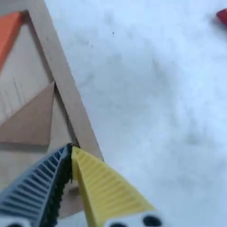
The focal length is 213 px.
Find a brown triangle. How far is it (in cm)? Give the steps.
Location: (27, 123)
Edges: (17, 111), (46, 147)
Apparent size = √((46 - 17)² + (147 - 111)²) = 46 px
Actual size ≈ 2.6 cm
Depth = focal length · actual size / apparent size = 213 · 2.6 / 46 = 12.0 cm
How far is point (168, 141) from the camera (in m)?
0.129
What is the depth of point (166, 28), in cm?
12.6
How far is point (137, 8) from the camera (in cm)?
12.5
